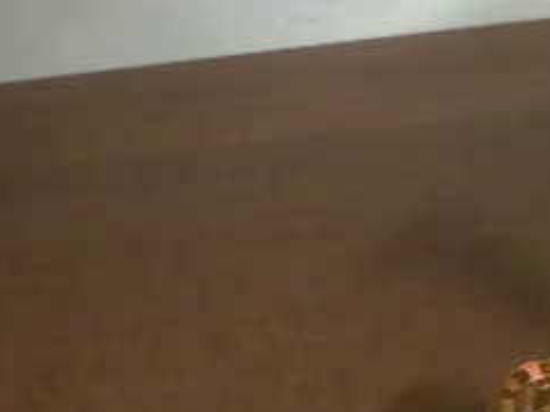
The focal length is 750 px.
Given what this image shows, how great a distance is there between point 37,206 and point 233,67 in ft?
0.686

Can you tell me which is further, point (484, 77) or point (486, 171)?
point (484, 77)

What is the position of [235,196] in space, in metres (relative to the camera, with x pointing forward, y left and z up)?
(0.456, 0.023, 0.006)

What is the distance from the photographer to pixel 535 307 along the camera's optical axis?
1.102 feet

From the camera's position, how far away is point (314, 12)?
61.7cm

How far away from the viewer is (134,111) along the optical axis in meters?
0.576

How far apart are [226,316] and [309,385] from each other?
0.208 ft

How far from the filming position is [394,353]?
12.99 inches

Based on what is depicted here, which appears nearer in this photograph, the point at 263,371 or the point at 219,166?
the point at 263,371

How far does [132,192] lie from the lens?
0.480 m

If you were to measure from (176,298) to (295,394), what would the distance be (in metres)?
0.095

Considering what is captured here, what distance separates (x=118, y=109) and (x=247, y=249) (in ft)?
0.745

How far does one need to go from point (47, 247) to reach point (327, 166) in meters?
0.172

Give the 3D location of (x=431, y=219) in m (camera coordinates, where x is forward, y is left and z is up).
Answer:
(0.403, -0.085, -0.007)

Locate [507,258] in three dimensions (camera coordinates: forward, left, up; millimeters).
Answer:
(365, -115, -26)

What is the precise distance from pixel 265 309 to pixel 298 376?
0.155 ft

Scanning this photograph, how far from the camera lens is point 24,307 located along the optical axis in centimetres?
40.4

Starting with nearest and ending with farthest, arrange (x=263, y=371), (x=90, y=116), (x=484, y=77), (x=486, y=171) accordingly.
(x=263, y=371)
(x=486, y=171)
(x=484, y=77)
(x=90, y=116)

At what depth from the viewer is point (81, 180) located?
505 mm

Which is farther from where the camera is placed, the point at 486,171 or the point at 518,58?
the point at 518,58

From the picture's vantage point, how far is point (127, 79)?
63.6 centimetres

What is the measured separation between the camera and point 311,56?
610 millimetres

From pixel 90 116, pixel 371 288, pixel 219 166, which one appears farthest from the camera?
pixel 90 116
